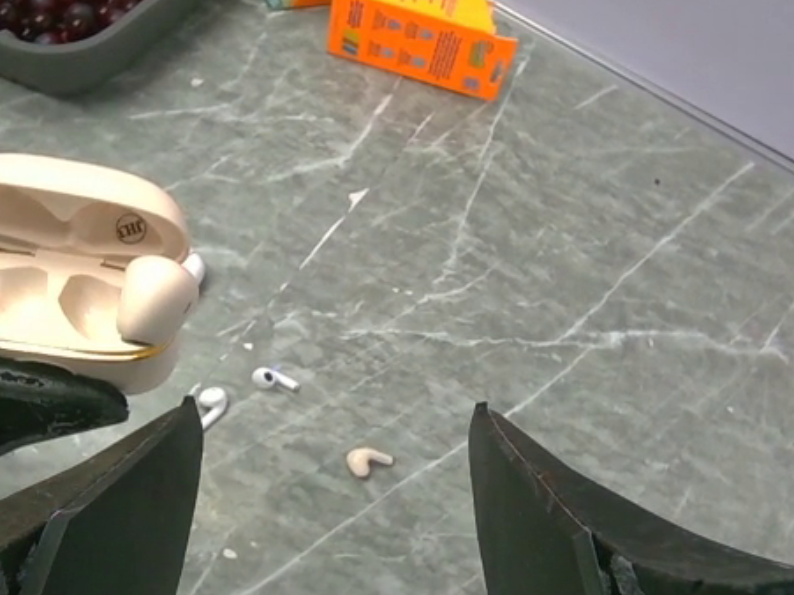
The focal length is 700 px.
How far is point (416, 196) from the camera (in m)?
0.574
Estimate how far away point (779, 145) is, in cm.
67.4
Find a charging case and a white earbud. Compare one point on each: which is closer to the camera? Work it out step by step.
Charging case: pixel (36, 298), depth ≈ 15.0 cm
White earbud: pixel (266, 377), depth ≈ 47.5 cm
Comparison: 15.0 < 47.5
Closer: charging case
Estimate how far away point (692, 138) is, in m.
0.663
